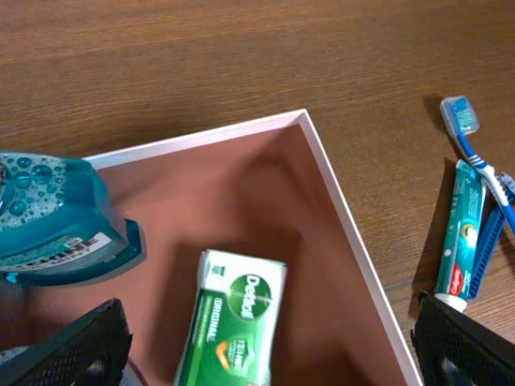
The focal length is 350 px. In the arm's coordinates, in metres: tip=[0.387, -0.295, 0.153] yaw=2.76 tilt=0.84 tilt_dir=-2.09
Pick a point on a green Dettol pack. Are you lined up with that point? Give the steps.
Green Dettol pack: pixel (236, 321)
Going straight down, the gripper lands at: (239, 322)
Error right in the picture ~ -0.002 m
Error up in the picture ~ 0.001 m
Picture right, in the arm's axes = (cos(yaw), sin(yaw)) = (cos(2.76), sin(2.76)) = (-0.928, 0.372)
Picture up, in the arm's axes = (-sin(yaw), cos(yaw)) = (-0.372, -0.928)
Move = error right * picture right + error up * picture up = -0.002 * (-0.928, 0.372) + 0.001 * (-0.372, -0.928) = (0.001, -0.002) m
Target = tip + move = (0.387, -0.295) + (0.001, -0.002) = (0.388, -0.297) m
Distance to move = sqrt(0.001**2 + (-0.002)**2) = 0.002 m
Lined up (within 0.02 m)? 0.002 < 0.02, so yes
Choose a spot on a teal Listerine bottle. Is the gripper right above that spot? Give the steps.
Teal Listerine bottle: pixel (27, 219)
Going straight down, the gripper lands at: (239, 322)
Error right in the picture ~ -0.081 m
Error up in the picture ~ 0.031 m
Picture right, in the arm's axes = (cos(yaw), sin(yaw)) = (cos(2.76), sin(2.76)) = (-0.928, 0.372)
Picture up, in the arm's axes = (-sin(yaw), cos(yaw)) = (-0.372, -0.928)
Move = error right * picture right + error up * picture up = -0.081 * (-0.928, 0.372) + 0.031 * (-0.372, -0.928) = (0.064, -0.059) m
Target = tip + move = (0.387, -0.295) + (0.064, -0.059) = (0.451, -0.354) m
Distance to move = sqrt(0.064**2 + (-0.059)**2) = 0.087 m
Lined up (within 0.02 m)? 0.087 >= 0.02, so no
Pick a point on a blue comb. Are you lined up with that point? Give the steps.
Blue comb: pixel (483, 257)
Going straight down, the gripper lands at: (239, 322)
Error right in the picture ~ 0.197 m
Error up in the picture ~ 0.052 m
Picture right, in the arm's axes = (cos(yaw), sin(yaw)) = (cos(2.76), sin(2.76)) = (-0.928, 0.372)
Picture up, in the arm's axes = (-sin(yaw), cos(yaw)) = (-0.372, -0.928)
Move = error right * picture right + error up * picture up = 0.197 * (-0.928, 0.372) + 0.052 * (-0.372, -0.928) = (-0.202, 0.025) m
Target = tip + move = (0.387, -0.295) + (-0.202, 0.025) = (0.185, -0.270) m
Distance to move = sqrt((-0.202)**2 + 0.025**2) = 0.204 m
Lined up (within 0.02 m)? 0.204 >= 0.02, so no
